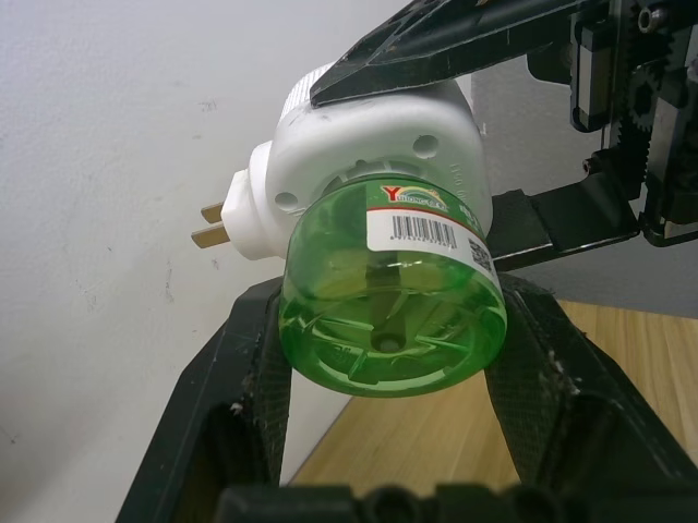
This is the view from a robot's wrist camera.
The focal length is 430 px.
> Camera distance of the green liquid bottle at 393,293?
6.7 centimetres
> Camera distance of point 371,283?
6.6 centimetres
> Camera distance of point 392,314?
7.0 centimetres
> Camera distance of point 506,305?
7.9 centimetres
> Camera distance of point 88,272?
16.7 centimetres
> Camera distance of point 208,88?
21.8 centimetres
